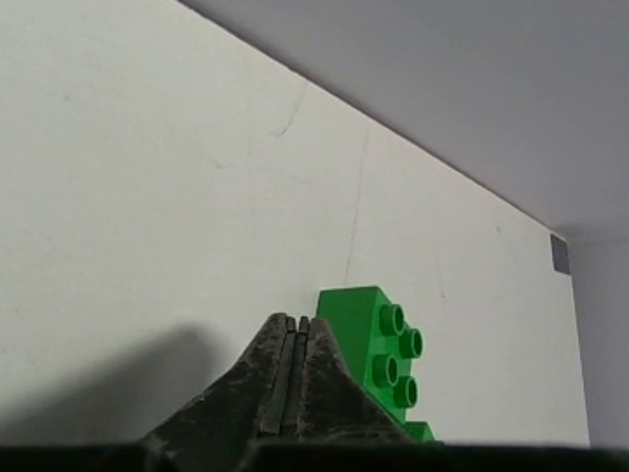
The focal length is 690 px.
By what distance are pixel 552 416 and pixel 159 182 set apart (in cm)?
45.8

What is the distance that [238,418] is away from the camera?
0.087 meters

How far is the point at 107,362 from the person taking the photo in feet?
0.425

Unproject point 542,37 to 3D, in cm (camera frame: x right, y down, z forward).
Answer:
(6.7, -5.8, 20.1)

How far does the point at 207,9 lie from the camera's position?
17.3 centimetres

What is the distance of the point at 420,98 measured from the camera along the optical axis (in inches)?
9.90

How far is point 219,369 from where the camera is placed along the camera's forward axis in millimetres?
160

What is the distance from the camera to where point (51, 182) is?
12.4 centimetres

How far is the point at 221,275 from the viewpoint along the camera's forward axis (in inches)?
6.52

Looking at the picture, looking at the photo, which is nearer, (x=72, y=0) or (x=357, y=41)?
(x=72, y=0)

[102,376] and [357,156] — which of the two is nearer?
[102,376]

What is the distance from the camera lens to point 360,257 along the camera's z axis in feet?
0.782

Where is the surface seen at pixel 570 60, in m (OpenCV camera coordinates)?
(0.082, -0.056, 0.220)

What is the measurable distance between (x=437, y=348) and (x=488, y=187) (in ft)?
0.501

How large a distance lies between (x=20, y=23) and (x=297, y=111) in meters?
0.101

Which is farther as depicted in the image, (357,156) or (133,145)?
(357,156)

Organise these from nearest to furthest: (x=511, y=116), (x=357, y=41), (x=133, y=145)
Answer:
(x=133, y=145), (x=357, y=41), (x=511, y=116)

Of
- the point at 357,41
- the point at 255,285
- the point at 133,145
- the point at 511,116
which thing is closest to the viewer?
the point at 133,145

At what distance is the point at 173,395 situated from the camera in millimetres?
145

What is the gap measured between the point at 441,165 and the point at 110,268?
229 mm

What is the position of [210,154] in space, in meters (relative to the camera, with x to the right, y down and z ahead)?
(-0.025, -0.020, 0.168)

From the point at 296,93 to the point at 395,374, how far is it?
90 millimetres

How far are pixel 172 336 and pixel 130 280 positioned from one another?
1.7 centimetres
